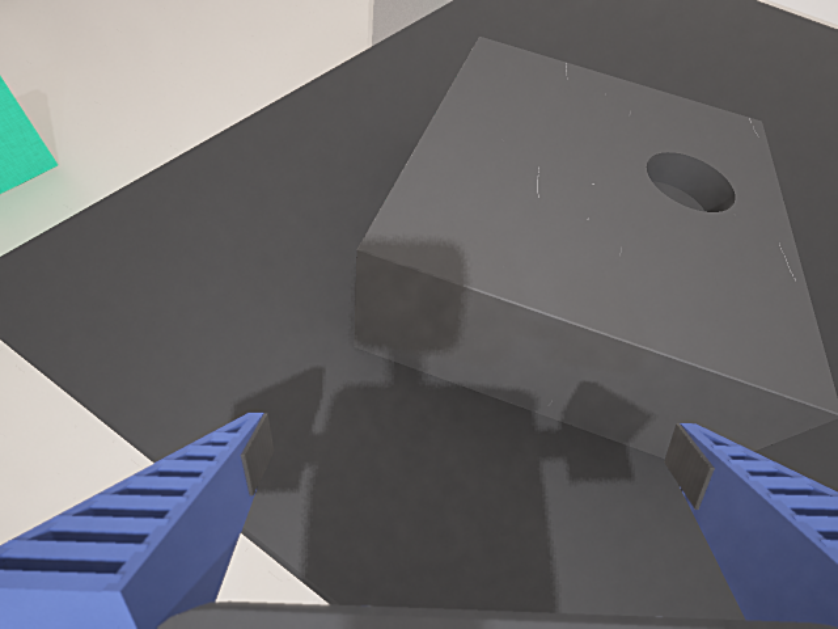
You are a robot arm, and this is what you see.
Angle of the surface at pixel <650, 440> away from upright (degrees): 0
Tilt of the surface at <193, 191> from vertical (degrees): 90
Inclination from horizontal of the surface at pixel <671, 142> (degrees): 0
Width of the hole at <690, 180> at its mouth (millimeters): 43
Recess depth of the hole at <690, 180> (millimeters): 18
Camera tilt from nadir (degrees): 35
